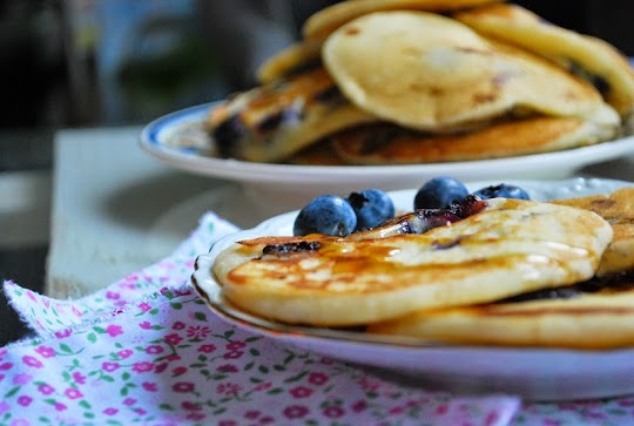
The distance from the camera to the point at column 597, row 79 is 58.9cm.
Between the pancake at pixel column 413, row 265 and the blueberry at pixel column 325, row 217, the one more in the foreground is the pancake.
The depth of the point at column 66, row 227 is 54.1cm.
